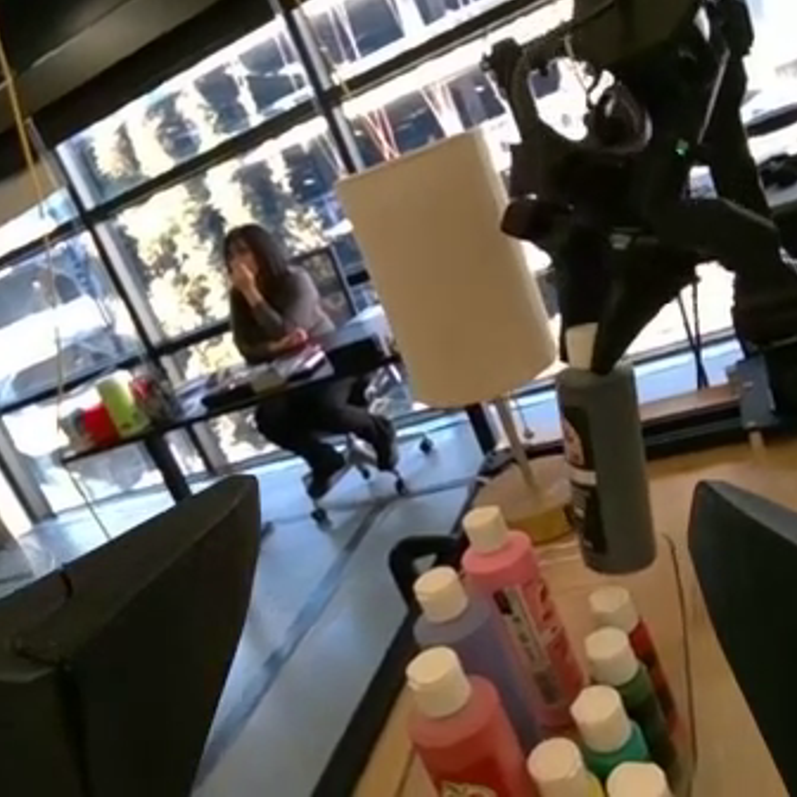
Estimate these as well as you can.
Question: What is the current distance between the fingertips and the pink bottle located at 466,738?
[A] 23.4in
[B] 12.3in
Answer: [B] 12.3in

